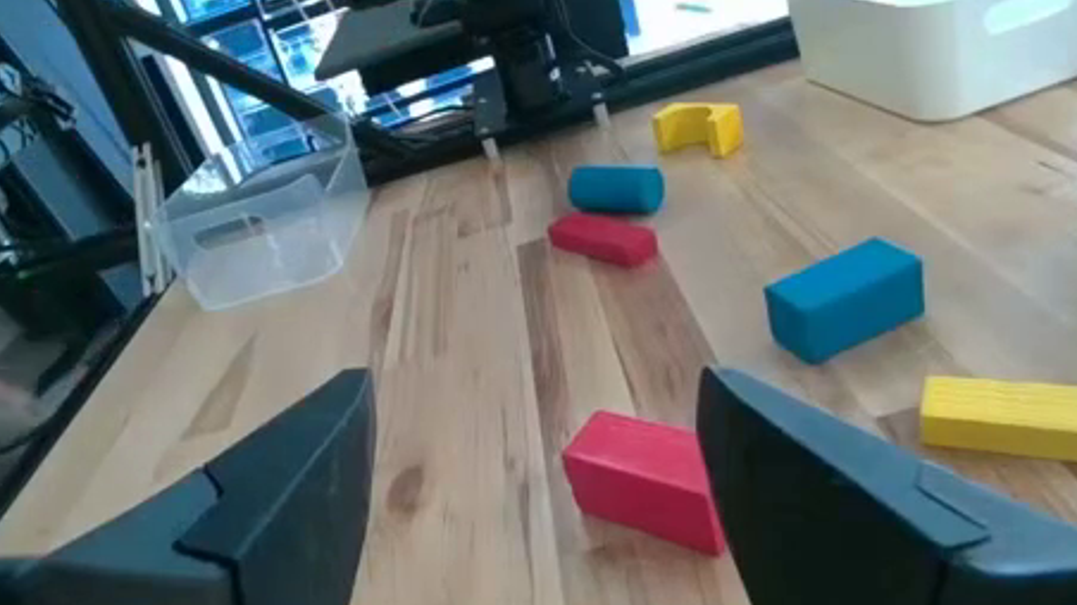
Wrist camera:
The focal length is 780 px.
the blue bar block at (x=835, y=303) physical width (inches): 1.5
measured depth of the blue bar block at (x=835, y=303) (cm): 33.1
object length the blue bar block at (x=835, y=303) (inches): 2.7
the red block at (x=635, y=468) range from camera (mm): 280
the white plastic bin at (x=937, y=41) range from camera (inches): 18.7
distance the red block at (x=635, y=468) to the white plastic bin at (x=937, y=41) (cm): 36.7
